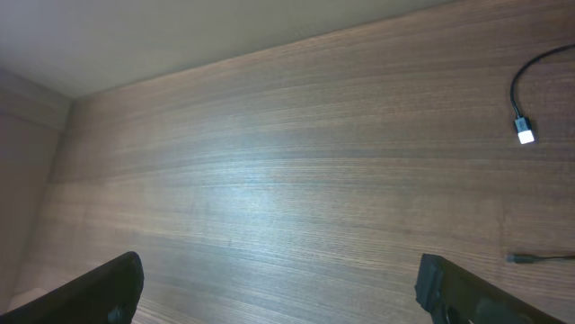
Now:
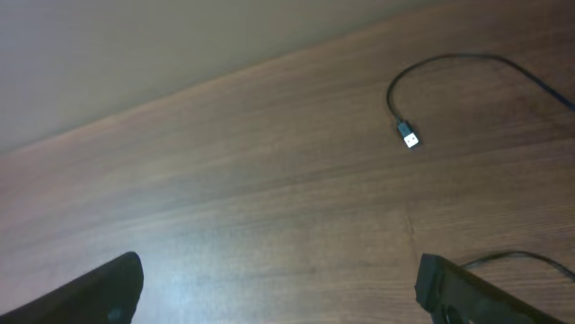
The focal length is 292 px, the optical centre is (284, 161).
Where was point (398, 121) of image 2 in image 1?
[517, 115]
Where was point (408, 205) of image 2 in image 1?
[506, 197]
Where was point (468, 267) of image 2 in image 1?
[549, 260]
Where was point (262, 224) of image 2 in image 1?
[368, 186]
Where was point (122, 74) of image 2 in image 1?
[241, 22]
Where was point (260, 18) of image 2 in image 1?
out of view
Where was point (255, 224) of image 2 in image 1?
[361, 185]
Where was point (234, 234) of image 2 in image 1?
[342, 189]
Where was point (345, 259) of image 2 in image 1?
[437, 229]
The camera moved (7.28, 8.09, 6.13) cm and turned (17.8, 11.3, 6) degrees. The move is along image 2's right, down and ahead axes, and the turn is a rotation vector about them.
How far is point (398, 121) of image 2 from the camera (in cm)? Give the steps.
In image 1: (517, 115)
Lens distortion: small
Corrected for the turn = (517, 115) rotated by (-17.8, -11.3, -6) degrees = (432, 188)
Disparity in y = 188 - 121 = 67 px
Pixels from centre = 188 - 161 = 27 px
Depth = (focal length × move down - pixels from centre × move ahead) / disparity = (292 × 8.09 - 27 × 6.13) / 67 = (2362.28 - 165.51) / 67 = 2196.77 / 67 = 32.8 cm
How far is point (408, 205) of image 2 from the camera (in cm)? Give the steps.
In image 1: (506, 197)
Lens distortion: small
Corrected for the turn = (506, 197) rotated by (-17.8, -11.3, -6) degrees = (445, 265)
Disparity in y = 265 - 205 = 60 px
Pixels from centre = 265 - 161 = 104 px
Depth = (focal length × move down - pixels from centre × move ahead) / disparity = (292 × 8.09 - 104 × 6.13) / 60 = (2362.28 - 637.52) / 60 = 1724.76 / 60 = 28.7 cm
